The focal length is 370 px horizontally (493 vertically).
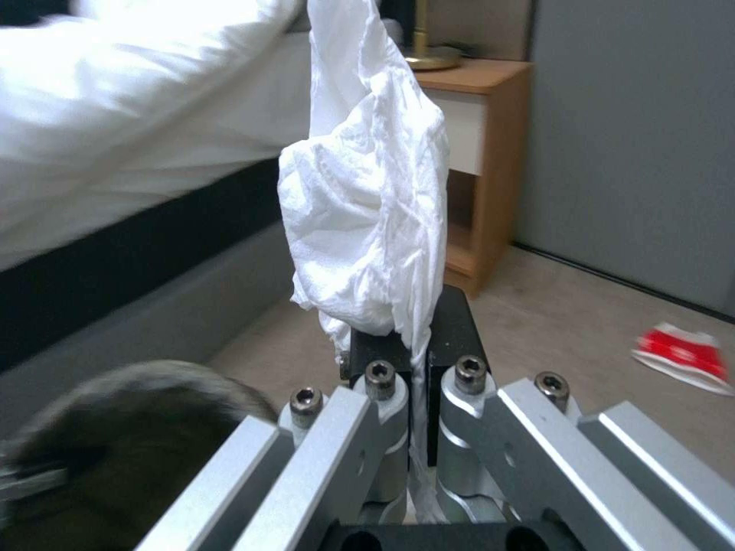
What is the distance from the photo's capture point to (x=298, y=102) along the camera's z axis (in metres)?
0.73
